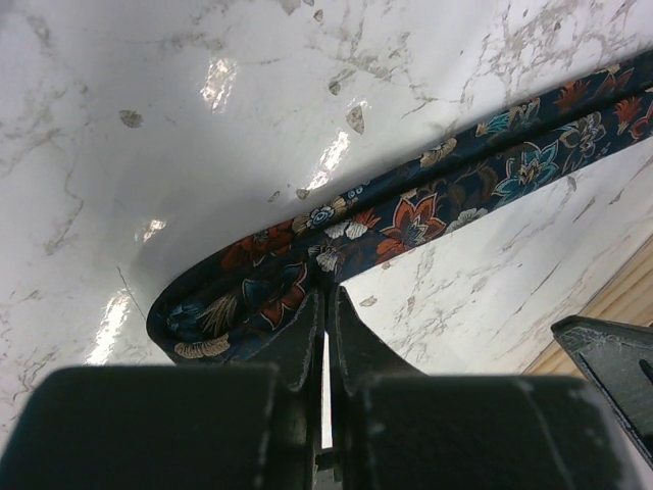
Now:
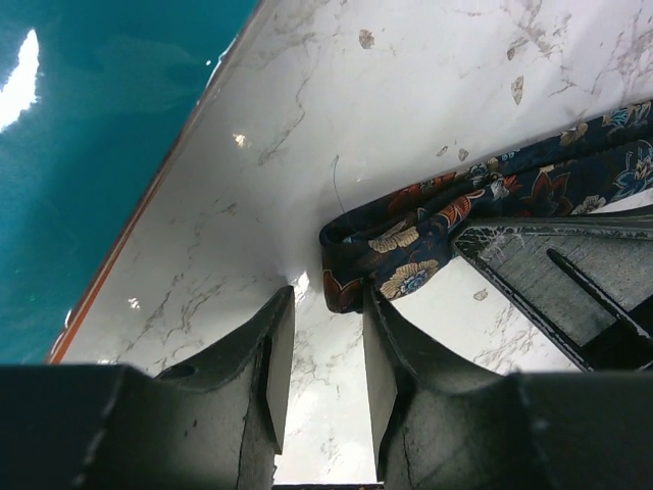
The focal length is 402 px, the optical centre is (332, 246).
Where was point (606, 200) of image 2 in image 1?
[487, 210]
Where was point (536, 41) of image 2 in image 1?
[366, 69]
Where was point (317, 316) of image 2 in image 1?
hidden
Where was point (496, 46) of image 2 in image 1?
[312, 85]
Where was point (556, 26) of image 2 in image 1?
[391, 47]
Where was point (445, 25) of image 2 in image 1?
[233, 80]
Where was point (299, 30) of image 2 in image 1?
[38, 129]
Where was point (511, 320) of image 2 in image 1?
[414, 313]
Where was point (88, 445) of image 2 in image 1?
on the gripper
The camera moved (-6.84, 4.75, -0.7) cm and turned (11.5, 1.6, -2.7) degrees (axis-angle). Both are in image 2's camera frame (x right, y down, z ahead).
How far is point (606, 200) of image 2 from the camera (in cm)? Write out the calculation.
In image 1: (487, 210)
Lens distortion: small
With the camera's turn undone = (487, 210) rotated by (-11.5, -1.6, 2.7) degrees = (474, 298)
Shift in x = 474 - 606 = -132 px
Pixels from centre = 474 - 332 = 142 px
Depth = (focal length × move right - pixels from centre × move ahead) / shift = (402 × (-6.84) - 142 × (-0.7)) / (-132) = (-2749.68 - (-99.4)) / (-132) = -2650.28 / (-132) = 20.1 cm
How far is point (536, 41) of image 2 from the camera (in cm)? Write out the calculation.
In image 1: (366, 69)
Lens distortion: small
With the camera's turn undone = (366, 69) rotated by (-11.5, -1.6, 2.7) degrees = (359, 160)
Shift in x = 359 - 536 = -177 px
Pixels from centre = 359 - 332 = 27 px
Depth = (focal length × move right - pixels from centre × move ahead) / shift = (402 × (-6.84) - 27 × (-0.7)) / (-177) = (-2749.68 - (-18.9)) / (-177) = -2730.78 / (-177) = 15.4 cm
